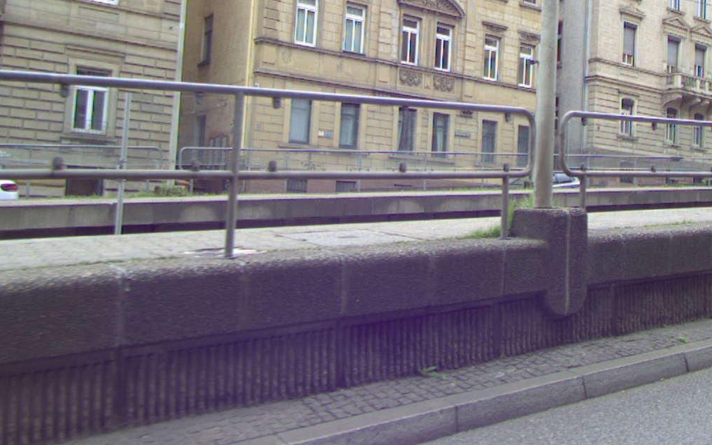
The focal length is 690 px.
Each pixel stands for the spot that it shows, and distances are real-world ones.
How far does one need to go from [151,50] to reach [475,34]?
44.1 feet

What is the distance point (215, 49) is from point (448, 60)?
933 centimetres

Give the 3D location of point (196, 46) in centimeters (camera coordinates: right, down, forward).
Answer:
(-667, -710, 2898)

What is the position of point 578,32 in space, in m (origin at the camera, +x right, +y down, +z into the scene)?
(11.00, -9.01, 33.01)

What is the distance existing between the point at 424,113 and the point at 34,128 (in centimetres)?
1390

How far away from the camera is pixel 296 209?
12649 millimetres

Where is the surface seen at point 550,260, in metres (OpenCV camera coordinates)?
(1.36, 0.25, 4.82)

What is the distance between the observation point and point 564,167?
5175 millimetres

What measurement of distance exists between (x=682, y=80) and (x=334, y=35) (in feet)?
65.0

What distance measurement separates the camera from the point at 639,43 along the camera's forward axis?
33.9 m

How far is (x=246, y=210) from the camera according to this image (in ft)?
40.0

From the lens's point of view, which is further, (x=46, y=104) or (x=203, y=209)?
(x=46, y=104)

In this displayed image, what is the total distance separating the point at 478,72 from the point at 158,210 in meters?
19.9

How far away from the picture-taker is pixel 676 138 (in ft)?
117

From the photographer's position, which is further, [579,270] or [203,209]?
[203,209]

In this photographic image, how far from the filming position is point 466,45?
28031 mm

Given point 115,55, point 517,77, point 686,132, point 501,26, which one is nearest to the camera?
point 115,55

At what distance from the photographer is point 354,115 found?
84.5 ft

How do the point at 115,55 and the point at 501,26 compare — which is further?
the point at 501,26

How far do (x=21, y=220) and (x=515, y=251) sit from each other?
8298 mm

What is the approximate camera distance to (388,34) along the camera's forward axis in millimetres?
26066

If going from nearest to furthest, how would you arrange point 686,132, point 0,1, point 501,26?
point 0,1
point 501,26
point 686,132

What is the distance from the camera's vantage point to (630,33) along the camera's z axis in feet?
111
